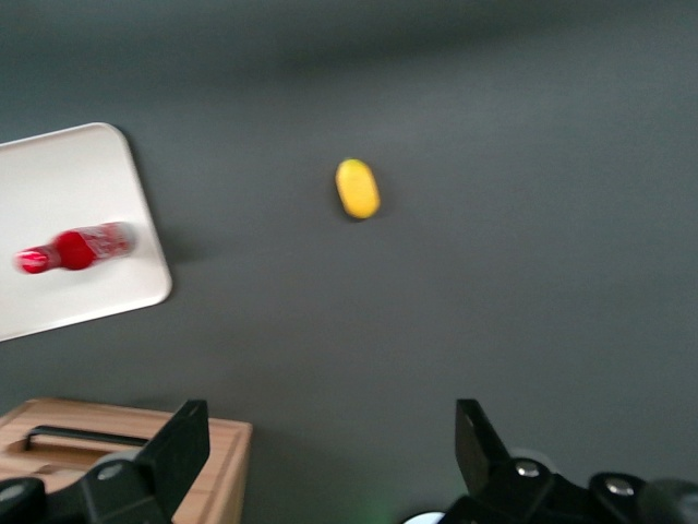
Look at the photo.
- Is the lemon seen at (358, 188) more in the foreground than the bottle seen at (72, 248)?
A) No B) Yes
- A
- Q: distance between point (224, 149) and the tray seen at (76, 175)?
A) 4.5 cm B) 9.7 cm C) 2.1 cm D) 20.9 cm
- D
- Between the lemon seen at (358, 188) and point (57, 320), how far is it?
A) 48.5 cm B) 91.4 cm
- A
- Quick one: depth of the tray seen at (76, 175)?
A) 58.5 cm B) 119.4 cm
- A
